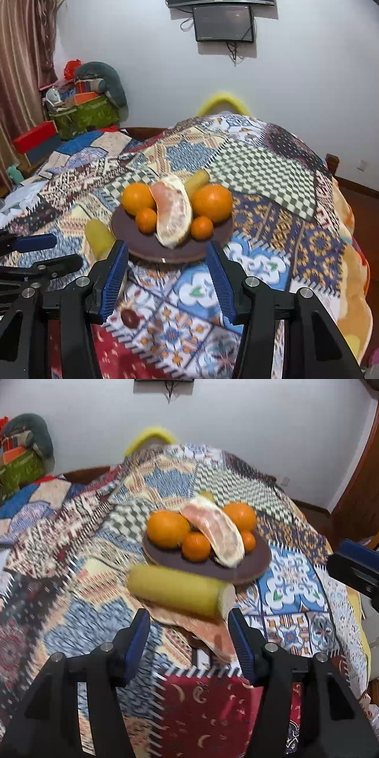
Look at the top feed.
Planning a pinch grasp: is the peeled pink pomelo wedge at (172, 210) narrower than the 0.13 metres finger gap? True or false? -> True.
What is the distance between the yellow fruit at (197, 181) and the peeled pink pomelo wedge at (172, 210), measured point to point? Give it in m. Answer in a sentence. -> The direct distance between the yellow fruit at (197, 181) and the peeled pink pomelo wedge at (172, 210) works out to 0.093 metres.
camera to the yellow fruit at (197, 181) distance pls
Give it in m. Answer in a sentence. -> The image puts the yellow fruit at (197, 181) at a depth of 0.336 metres.
